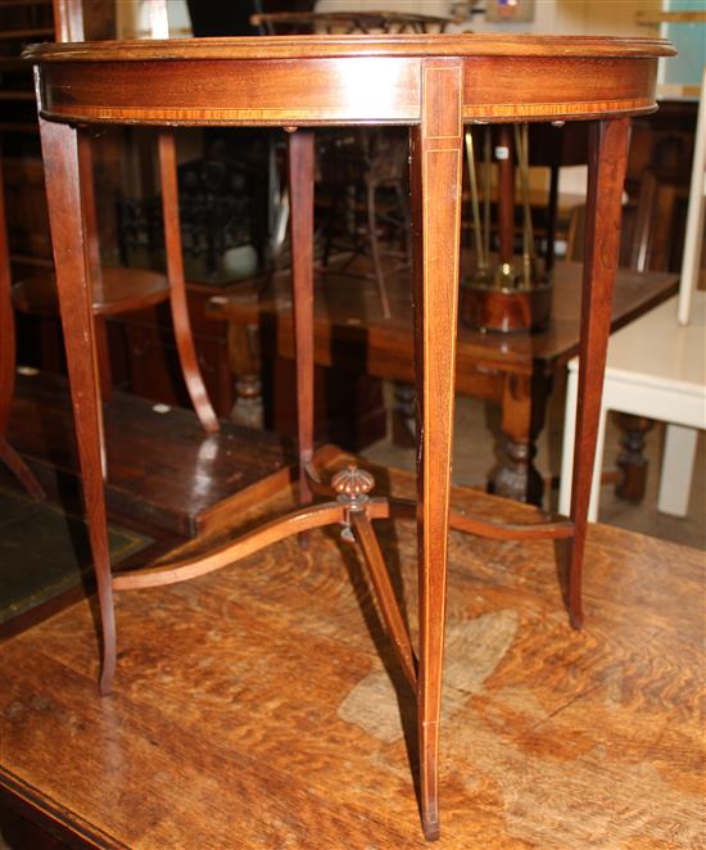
Operator: How far into the scene is the occasional table @ (x=435, y=170), counting from the camera?
Robot: The depth is 1.37 m.
Operator: Would the occasional table @ (x=435, y=170) make it through a 0.29 m-wide passage? Reply YES or NO.
Robot: NO
Operator: Whats the length of the mahogany table top @ (x=342, y=80)
Robot: Looks like 0.55 m.
